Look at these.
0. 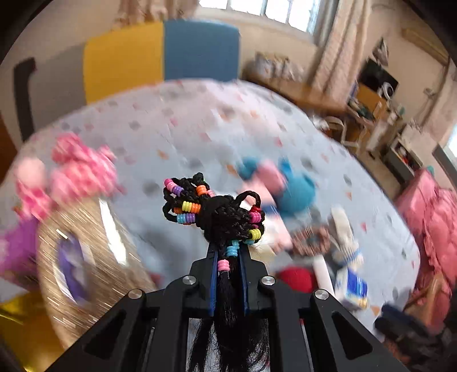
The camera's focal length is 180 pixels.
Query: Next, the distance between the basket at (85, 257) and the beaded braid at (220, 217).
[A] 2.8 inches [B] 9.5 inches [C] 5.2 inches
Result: [C]
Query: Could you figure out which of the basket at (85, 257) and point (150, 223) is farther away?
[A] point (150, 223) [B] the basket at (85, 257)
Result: [A]
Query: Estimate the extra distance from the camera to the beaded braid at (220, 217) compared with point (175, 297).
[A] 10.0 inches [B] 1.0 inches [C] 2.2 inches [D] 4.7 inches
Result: [C]
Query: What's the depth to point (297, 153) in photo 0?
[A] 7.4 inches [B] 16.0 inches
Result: [B]
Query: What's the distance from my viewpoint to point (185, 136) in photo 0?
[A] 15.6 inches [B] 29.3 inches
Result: [A]
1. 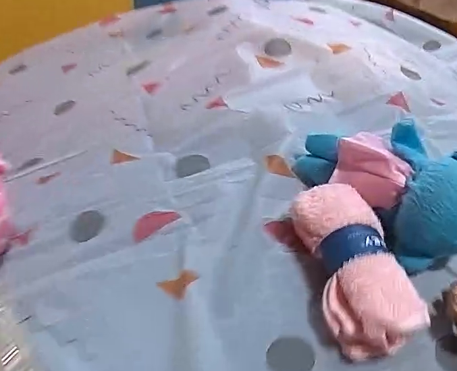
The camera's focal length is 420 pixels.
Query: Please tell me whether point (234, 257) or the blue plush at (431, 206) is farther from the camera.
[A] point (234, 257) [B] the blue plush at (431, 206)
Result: [A]
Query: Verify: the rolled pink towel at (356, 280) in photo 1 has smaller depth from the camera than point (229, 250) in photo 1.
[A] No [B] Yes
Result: [B]
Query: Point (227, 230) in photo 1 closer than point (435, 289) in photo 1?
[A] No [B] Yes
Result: [A]
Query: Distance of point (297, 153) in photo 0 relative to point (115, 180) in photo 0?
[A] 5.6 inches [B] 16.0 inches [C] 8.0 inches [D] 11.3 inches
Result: [B]
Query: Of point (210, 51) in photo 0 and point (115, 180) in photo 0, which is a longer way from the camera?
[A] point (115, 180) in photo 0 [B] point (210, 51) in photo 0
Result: [B]
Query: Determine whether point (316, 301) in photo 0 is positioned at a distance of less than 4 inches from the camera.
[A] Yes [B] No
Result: [A]
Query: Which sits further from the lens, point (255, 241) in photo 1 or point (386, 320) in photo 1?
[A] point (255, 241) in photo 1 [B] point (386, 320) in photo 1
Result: [A]
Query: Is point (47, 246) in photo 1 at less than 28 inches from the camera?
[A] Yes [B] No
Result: [A]
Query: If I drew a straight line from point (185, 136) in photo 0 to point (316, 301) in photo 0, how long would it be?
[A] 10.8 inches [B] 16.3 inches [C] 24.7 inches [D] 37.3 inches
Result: [B]
